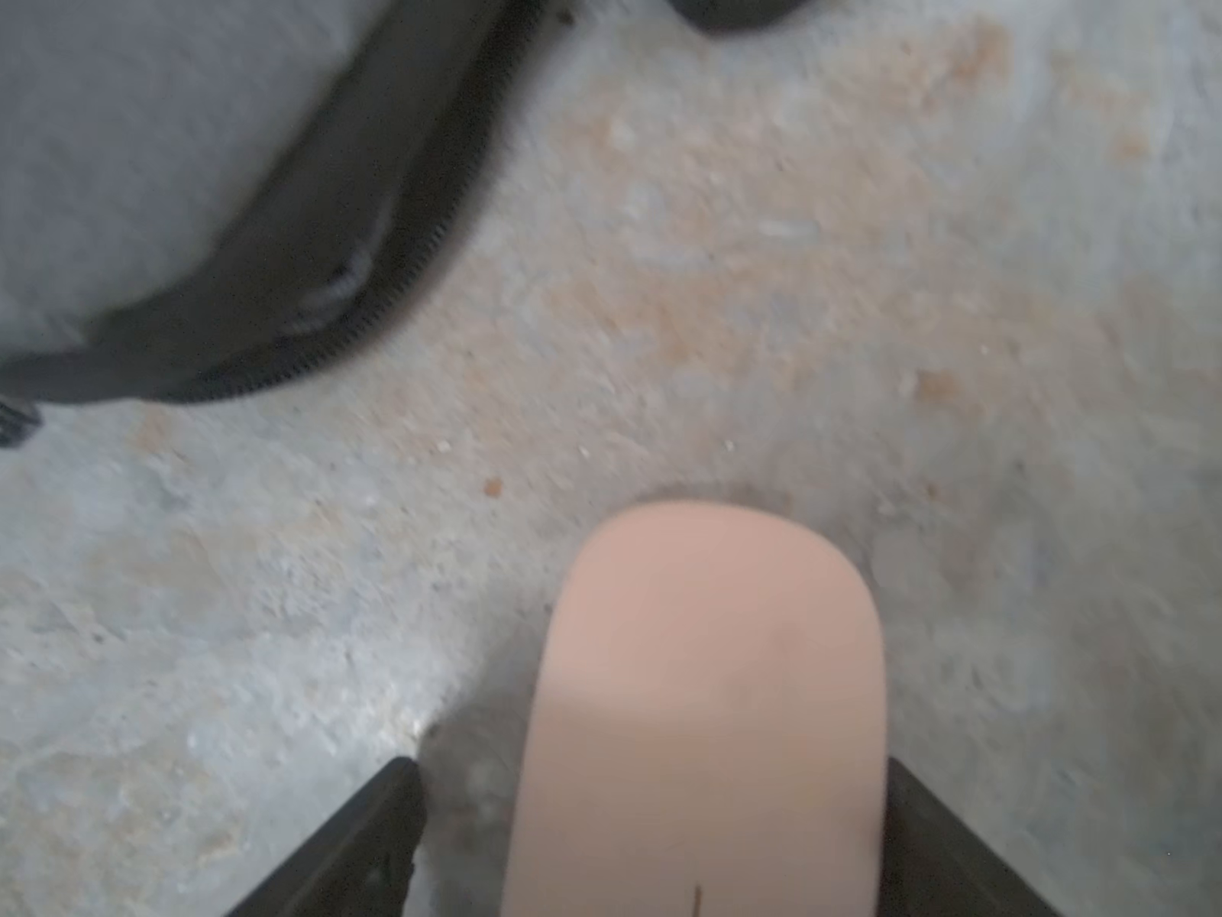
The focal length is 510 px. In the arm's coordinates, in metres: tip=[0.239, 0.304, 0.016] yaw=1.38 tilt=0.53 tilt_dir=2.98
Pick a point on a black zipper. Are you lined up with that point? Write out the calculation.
Black zipper: pixel (404, 238)
Going straight down, the gripper lands at: (650, 749)
Gap right in the picture ~ -0.047 m
Gap up in the picture ~ 0.090 m
Picture right, in the arm's axes = (cos(yaw), sin(yaw)) = (cos(1.38), sin(1.38)) = (0.190, 0.982)
Picture up, in the arm's axes = (-sin(yaw), cos(yaw)) = (-0.982, 0.190)
Move = gap right * picture right + gap up * picture up = -0.047 * (0.190, 0.982) + 0.090 * (-0.982, 0.190) = (-0.097, -0.029) m
Target = tip + move = (0.239, 0.304) + (-0.097, -0.029) = (0.142, 0.275) m
Distance to move = sqrt((-0.097)**2 + (-0.029)**2) = 0.101 m
Lined up (within 0.02 m)? 0.101 >= 0.02, so no
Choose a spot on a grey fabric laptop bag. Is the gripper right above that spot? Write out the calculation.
Grey fabric laptop bag: pixel (85, 160)
Going straight down, the gripper lands at: (650, 749)
Gap right in the picture ~ -0.079 m
Gap up in the picture ~ 0.089 m
Picture right, in the arm's axes = (cos(yaw), sin(yaw)) = (cos(1.38), sin(1.38)) = (0.190, 0.982)
Picture up, in the arm's axes = (-sin(yaw), cos(yaw)) = (-0.982, 0.190)
Move = gap right * picture right + gap up * picture up = -0.079 * (0.190, 0.982) + 0.089 * (-0.982, 0.190) = (-0.102, -0.061) m
Target = tip + move = (0.239, 0.304) + (-0.102, -0.061) = (0.137, 0.243) m
Distance to move = sqrt((-0.102)**2 + (-0.061)**2) = 0.119 m
Lined up (within 0.02 m)? 0.119 >= 0.02, so no
